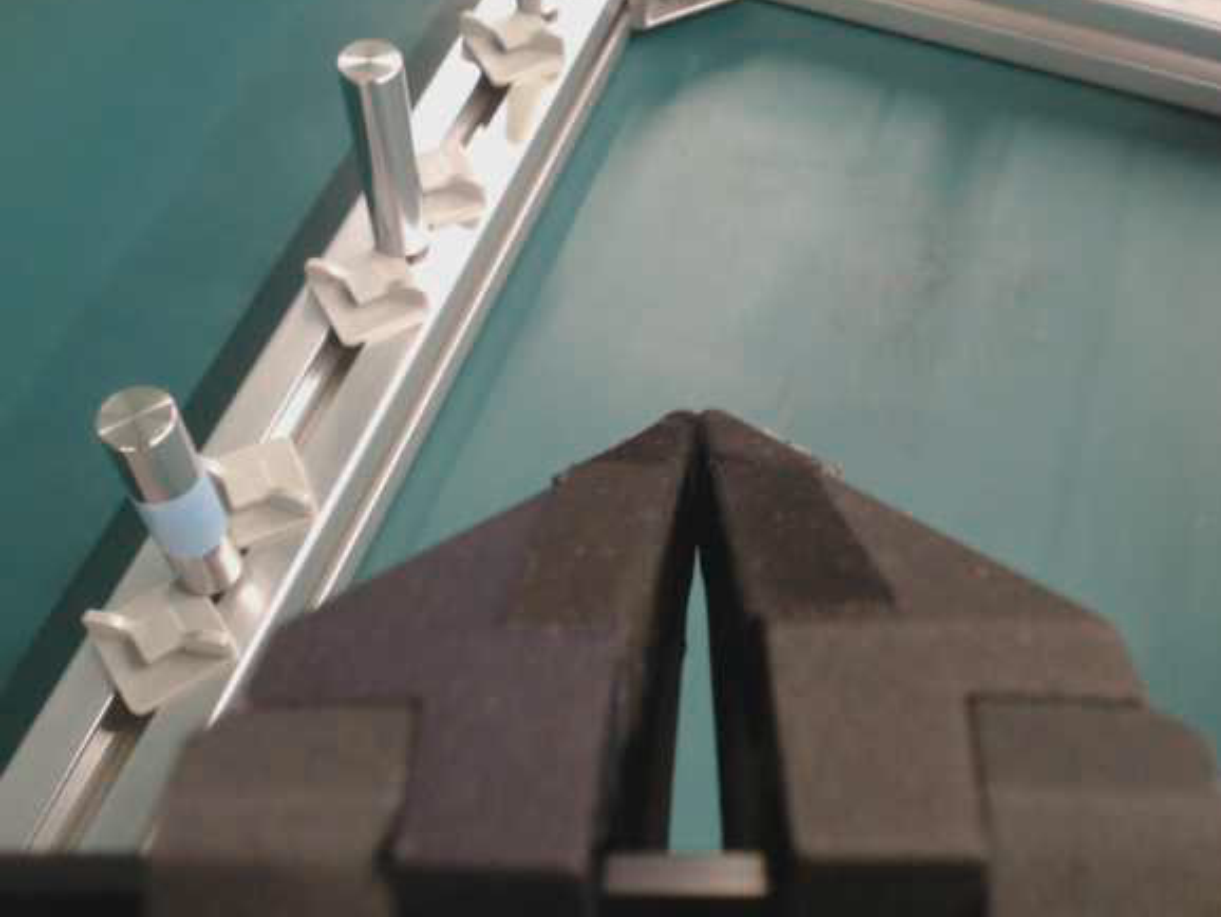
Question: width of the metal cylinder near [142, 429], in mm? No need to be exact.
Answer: Around 12 mm

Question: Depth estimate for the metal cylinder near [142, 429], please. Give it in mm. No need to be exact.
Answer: Around 205 mm

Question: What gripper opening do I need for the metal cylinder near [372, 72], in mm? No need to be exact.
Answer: Around 11 mm

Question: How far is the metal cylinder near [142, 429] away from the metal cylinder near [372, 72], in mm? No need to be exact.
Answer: Around 82 mm

